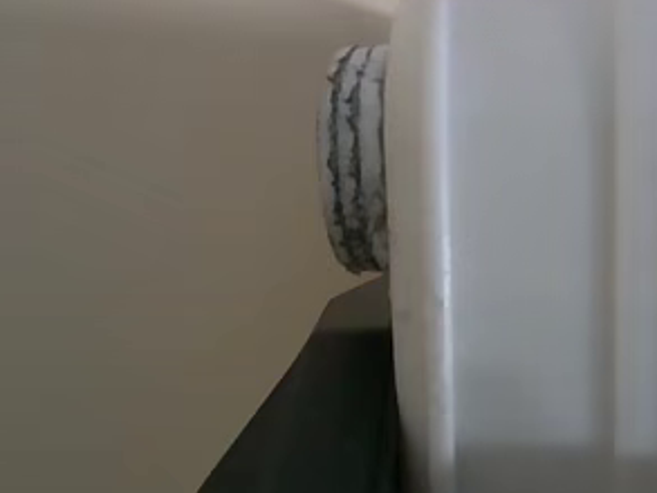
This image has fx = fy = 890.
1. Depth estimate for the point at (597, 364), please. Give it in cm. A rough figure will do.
6 centimeters
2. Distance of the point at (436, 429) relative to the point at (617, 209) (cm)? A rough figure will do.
2 centimeters
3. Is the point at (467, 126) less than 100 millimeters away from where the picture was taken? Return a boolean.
true
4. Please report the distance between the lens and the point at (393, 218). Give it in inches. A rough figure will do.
3 inches
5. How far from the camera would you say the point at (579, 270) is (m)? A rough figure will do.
0.06 meters
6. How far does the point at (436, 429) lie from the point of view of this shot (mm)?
64 millimeters
